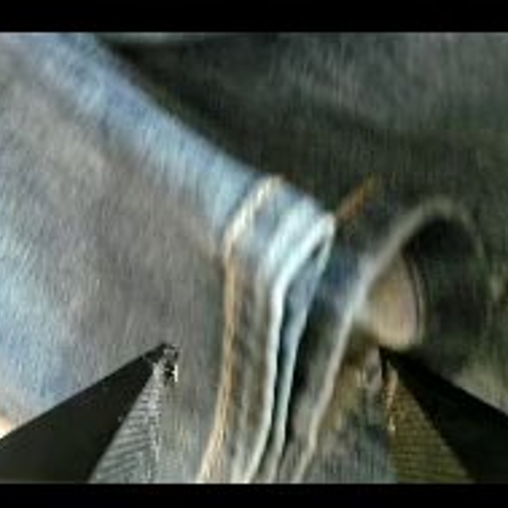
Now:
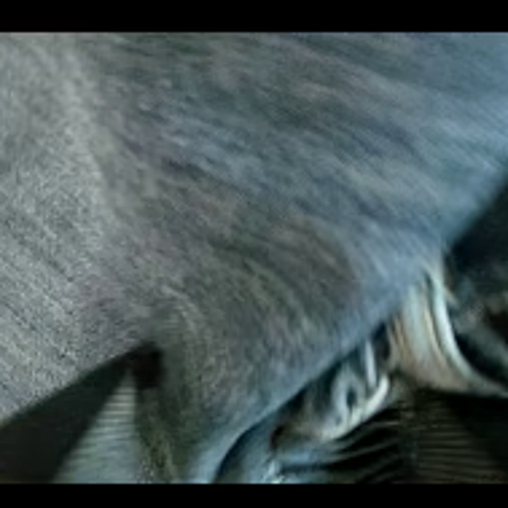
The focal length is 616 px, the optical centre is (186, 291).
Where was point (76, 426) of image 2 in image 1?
on the gripper
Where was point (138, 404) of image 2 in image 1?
on the gripper
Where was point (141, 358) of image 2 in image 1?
on the gripper
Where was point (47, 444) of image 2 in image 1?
on the gripper
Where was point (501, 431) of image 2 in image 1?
on the gripper
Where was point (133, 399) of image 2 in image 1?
on the gripper
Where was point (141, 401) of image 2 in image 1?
on the gripper
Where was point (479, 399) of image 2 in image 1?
on the gripper
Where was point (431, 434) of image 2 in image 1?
on the gripper
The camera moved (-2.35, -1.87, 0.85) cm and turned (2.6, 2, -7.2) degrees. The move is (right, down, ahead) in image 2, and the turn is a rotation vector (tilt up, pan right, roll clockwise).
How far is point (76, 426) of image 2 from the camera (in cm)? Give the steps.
Match in image 1: it moves with the camera, so can't triangulate
Depth by eye ≈ 11.8 cm
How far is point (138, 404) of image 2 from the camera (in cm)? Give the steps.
Match in image 1: it moves with the camera, so can't triangulate
Depth by eye ≈ 14.8 cm
